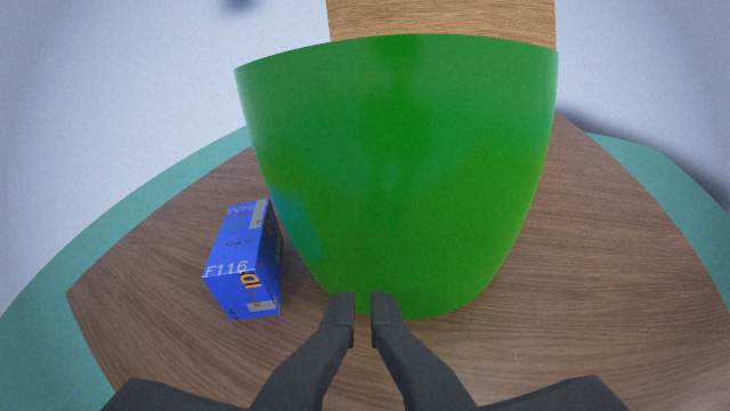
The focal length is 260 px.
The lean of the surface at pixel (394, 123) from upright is 1 degree.
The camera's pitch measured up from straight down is 58 degrees.
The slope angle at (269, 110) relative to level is 90 degrees.
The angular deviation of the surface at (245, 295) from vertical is 0 degrees.
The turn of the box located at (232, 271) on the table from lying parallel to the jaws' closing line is 79 degrees.
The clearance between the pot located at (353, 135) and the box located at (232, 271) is 0.018 m.
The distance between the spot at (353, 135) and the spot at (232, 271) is 0.136 m.
